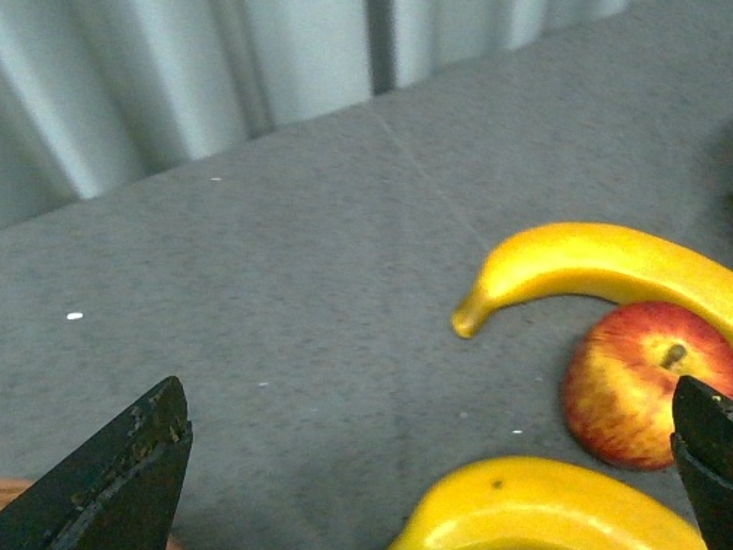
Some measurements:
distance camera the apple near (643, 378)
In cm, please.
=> 23.8cm
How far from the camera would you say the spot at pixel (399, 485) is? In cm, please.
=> 27.6cm
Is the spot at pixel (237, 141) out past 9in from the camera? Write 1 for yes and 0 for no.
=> 1
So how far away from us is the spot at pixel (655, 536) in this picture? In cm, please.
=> 22.3cm
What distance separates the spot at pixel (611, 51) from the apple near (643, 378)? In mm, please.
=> 369mm
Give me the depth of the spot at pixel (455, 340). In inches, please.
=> 12.8in
